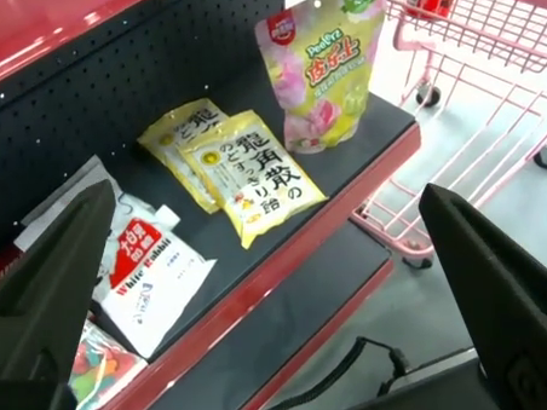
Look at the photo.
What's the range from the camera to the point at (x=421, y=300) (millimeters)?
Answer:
That's 987 mm.
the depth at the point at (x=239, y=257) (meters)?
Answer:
Approximately 0.502 m.
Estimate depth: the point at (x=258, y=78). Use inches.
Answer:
Approximately 26.6 in.
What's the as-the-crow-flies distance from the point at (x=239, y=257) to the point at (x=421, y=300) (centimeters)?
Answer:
Roughly 65.1 cm.
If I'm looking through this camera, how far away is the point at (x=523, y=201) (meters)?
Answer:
That's 1.123 m.
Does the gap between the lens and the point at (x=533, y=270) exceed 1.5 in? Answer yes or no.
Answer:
Yes.
